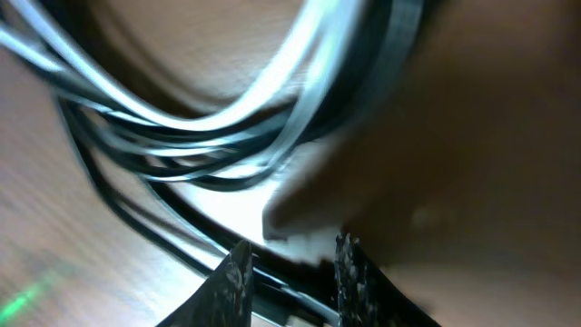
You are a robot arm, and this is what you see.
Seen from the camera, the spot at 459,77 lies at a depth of 6.6 cm.
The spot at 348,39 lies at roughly 7.0 cm from the camera.
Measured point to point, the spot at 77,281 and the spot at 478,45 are 19.2 cm apart.
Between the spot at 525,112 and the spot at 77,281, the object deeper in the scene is the spot at 77,281.
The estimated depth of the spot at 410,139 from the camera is 7.5 cm.
